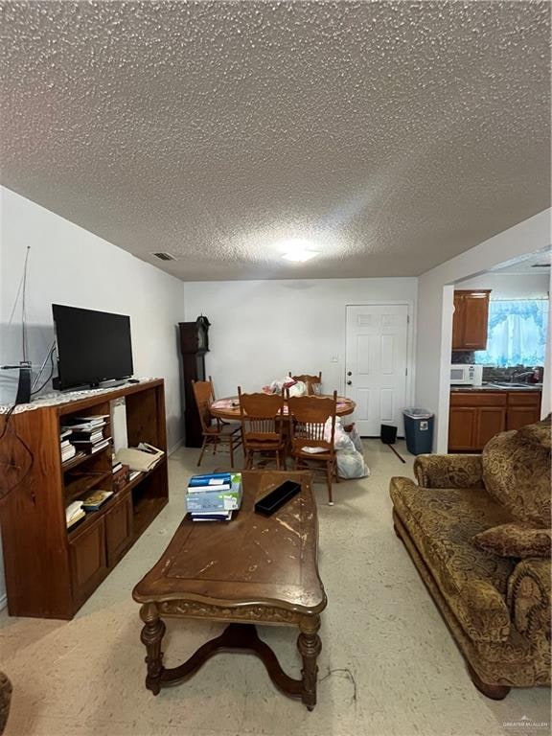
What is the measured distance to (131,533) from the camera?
227cm

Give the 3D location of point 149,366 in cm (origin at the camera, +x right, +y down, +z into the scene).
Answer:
(-146, -2, 354)

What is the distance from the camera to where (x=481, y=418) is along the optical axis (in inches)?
149

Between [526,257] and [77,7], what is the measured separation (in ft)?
9.86

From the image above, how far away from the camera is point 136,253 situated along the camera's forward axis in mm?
3115

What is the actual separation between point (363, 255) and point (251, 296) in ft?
6.11

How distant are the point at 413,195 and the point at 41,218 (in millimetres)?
2385

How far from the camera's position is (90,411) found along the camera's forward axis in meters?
2.06

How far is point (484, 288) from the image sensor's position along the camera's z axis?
4.22 m

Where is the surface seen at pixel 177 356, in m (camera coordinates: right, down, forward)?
(-1.40, -0.16, 4.38)

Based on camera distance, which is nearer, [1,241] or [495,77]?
[495,77]

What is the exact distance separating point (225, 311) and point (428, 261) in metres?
2.76

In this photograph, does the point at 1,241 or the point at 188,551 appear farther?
the point at 1,241

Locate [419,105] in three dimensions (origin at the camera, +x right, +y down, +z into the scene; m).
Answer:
(0.54, -0.98, 1.15)

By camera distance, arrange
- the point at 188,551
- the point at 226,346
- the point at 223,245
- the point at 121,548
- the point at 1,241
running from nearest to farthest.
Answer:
1. the point at 188,551
2. the point at 1,241
3. the point at 121,548
4. the point at 223,245
5. the point at 226,346

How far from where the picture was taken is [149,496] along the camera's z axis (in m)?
2.82

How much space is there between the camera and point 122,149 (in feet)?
4.60

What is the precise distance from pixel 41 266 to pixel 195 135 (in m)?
1.45

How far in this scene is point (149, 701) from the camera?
1278 mm

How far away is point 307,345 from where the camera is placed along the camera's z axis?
15.1ft

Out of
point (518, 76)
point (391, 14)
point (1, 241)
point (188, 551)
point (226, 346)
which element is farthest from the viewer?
point (226, 346)

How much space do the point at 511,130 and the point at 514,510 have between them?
191 cm
